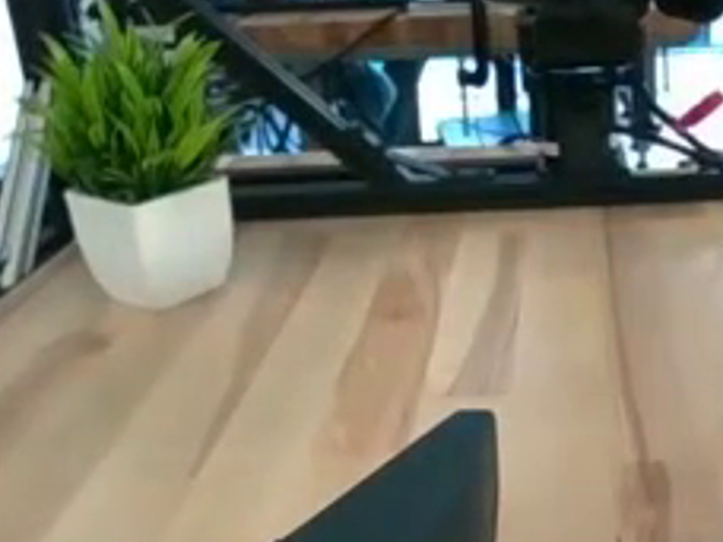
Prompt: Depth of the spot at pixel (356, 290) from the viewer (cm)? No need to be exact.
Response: Roughly 64 centimetres.

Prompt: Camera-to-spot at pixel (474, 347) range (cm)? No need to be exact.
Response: Roughly 54 centimetres.

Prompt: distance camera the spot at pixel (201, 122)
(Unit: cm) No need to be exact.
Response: Roughly 61 centimetres.

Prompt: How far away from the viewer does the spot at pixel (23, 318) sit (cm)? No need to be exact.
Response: Roughly 65 centimetres.

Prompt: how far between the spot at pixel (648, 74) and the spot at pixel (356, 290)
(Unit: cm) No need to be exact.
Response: Roughly 27 centimetres.

